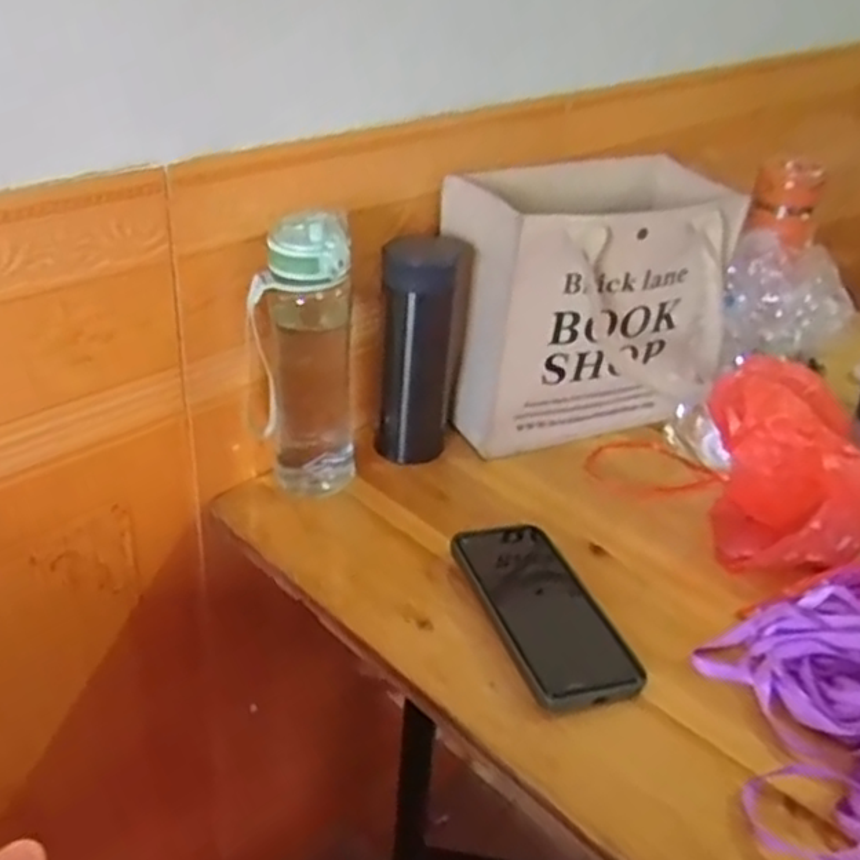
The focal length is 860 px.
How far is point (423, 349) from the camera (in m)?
0.719
